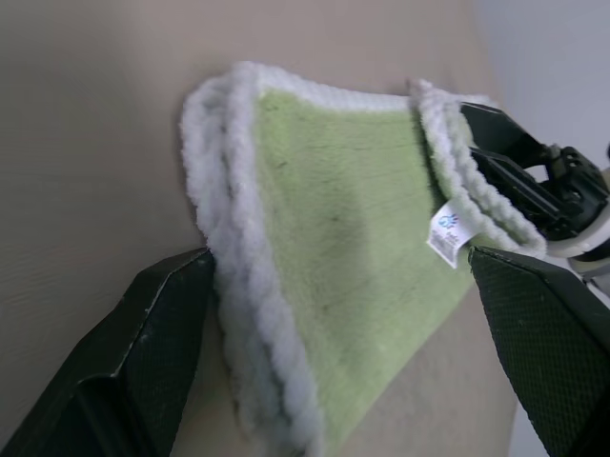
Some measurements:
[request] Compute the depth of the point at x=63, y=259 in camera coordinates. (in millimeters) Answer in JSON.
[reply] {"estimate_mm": 76}
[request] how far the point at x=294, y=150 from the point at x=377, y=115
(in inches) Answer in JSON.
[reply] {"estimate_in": 2.8}
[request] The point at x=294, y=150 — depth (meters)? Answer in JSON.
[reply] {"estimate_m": 0.120}
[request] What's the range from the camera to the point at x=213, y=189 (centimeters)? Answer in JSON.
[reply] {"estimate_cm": 9.7}
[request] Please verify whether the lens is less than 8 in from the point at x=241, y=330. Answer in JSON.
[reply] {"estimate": true}
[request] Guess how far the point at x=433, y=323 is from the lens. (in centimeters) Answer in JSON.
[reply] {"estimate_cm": 18.8}
